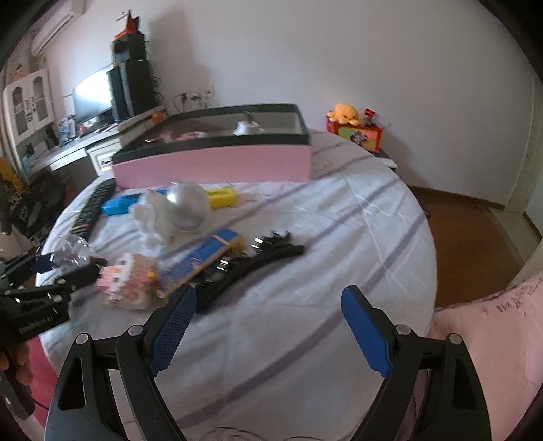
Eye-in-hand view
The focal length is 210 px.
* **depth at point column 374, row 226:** 0.17 m
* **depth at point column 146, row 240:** 0.16 m
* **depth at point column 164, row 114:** 1.13 m
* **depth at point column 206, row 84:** 1.05 m
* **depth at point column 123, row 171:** 0.24 m
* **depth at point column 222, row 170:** 0.24 m
